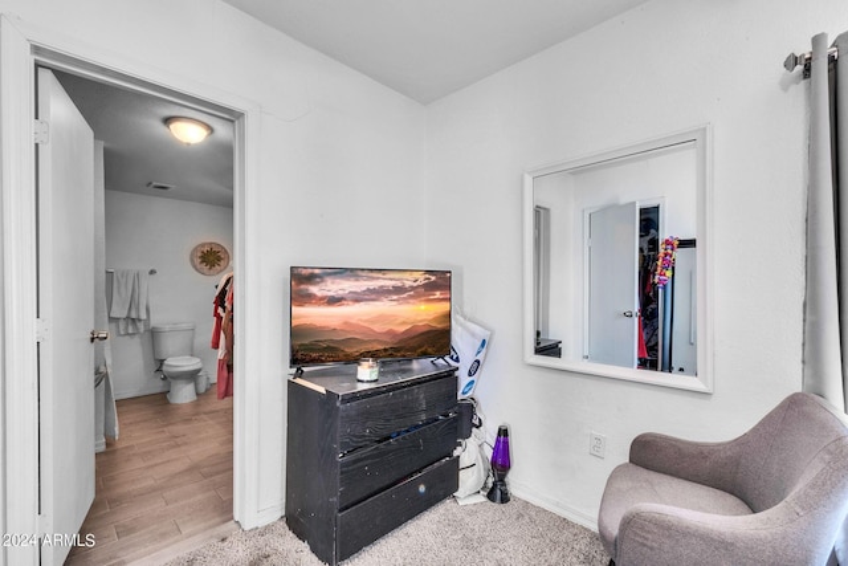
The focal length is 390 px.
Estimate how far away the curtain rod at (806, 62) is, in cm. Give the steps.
Endpoints: (783, 66), (838, 56)
True size ≈ 19.9 cm
Apparent size = √((838 − 783)² + (66 − 56)²) = 56 px
Depth = focal length × true size ÷ apparent size = 390 × 19.9 ÷ 56 = 138.6 cm
